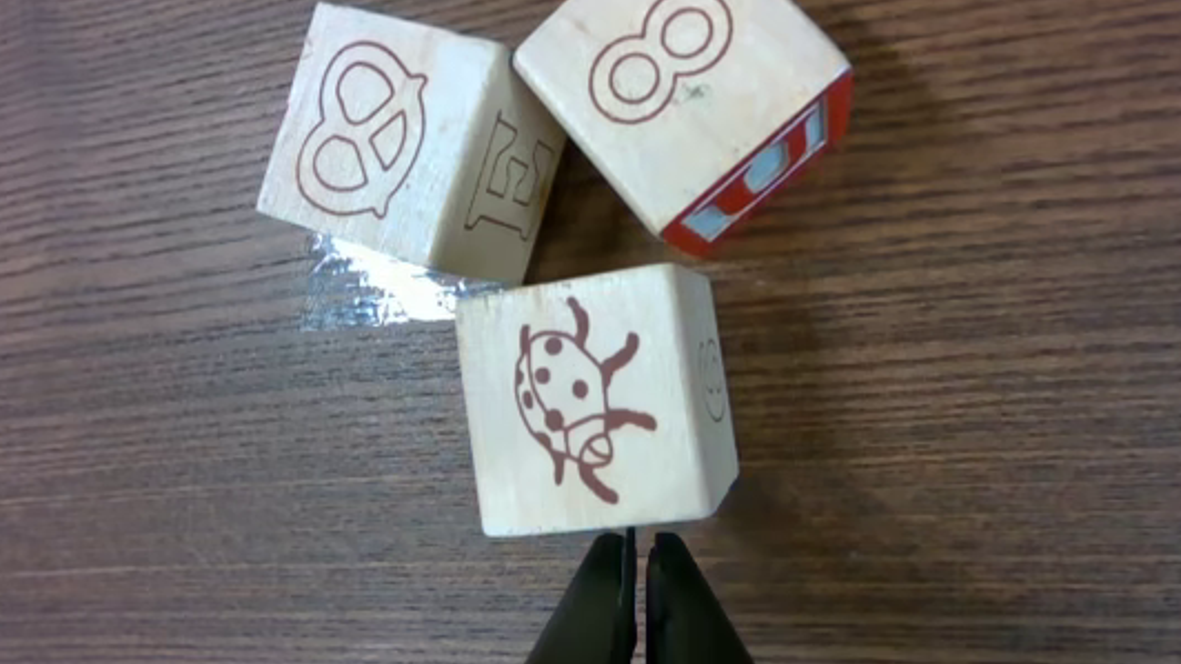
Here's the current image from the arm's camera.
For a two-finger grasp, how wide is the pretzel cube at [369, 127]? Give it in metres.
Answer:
Approx. 0.038 m.
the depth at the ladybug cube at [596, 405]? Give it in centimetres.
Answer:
Approx. 8.5 cm.
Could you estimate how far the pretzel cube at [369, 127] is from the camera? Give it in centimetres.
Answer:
Approx. 9.4 cm.
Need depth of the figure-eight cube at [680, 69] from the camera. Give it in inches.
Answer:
Approx. 3.4 in.
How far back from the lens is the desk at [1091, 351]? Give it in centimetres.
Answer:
Approx. 10.0 cm.
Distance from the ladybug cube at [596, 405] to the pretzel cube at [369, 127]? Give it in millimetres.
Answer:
Approx. 47 mm.
